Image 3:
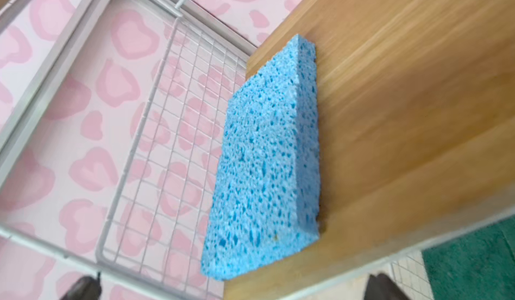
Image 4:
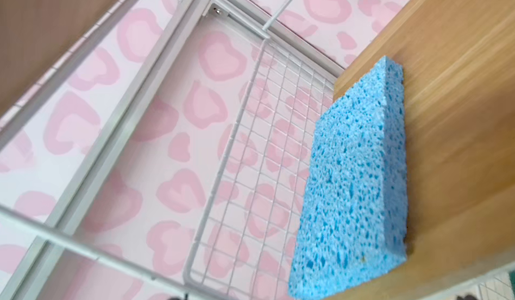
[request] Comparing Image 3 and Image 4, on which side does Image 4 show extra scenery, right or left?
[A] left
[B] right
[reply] A
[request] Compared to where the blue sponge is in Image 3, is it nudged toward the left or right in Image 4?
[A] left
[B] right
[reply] B
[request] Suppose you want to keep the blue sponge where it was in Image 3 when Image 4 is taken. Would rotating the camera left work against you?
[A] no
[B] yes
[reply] B
